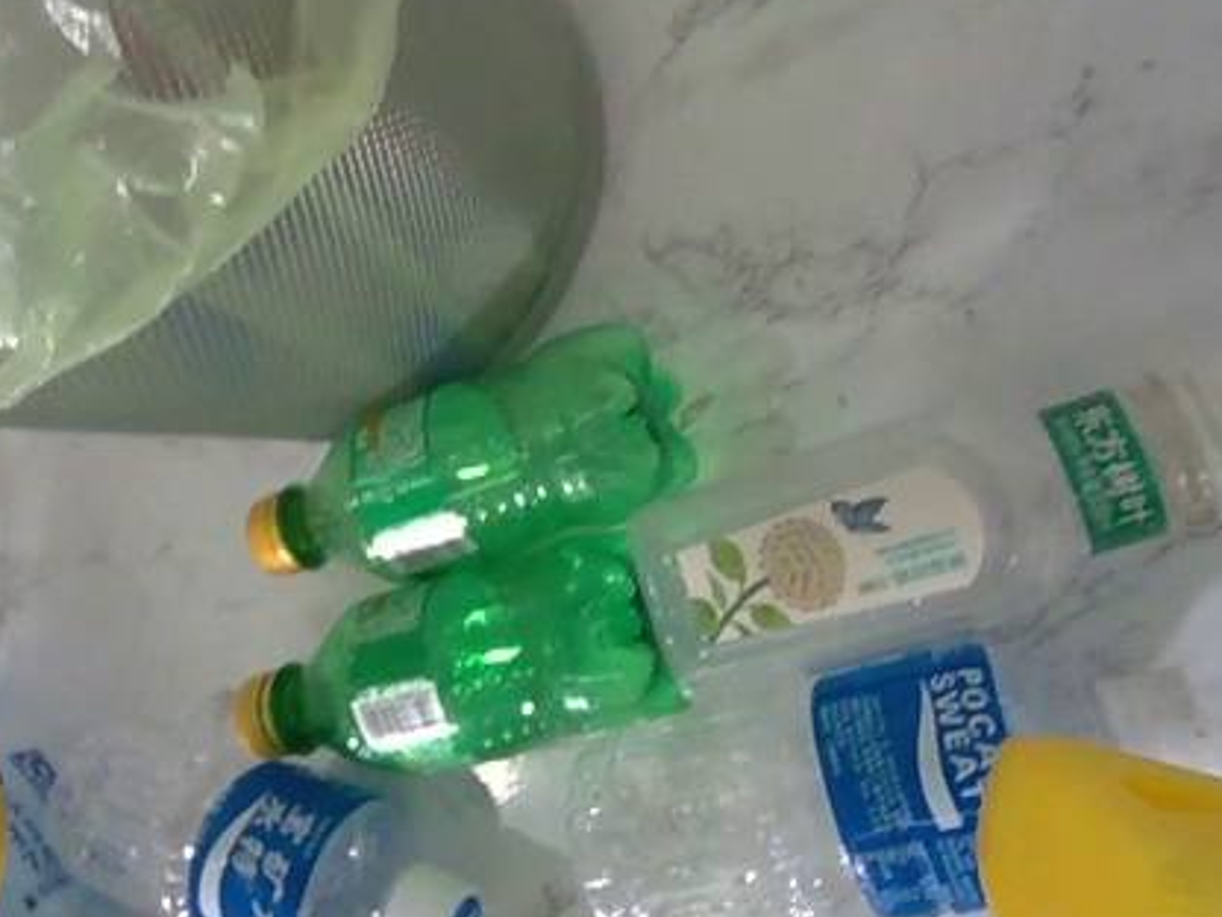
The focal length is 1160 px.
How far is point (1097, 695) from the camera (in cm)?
30.2
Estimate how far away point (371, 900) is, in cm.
37.1
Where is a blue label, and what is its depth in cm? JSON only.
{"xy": [912, 727], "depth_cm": 28.5}
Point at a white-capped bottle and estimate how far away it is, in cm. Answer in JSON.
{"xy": [912, 530], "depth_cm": 29.2}
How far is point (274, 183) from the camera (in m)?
0.238
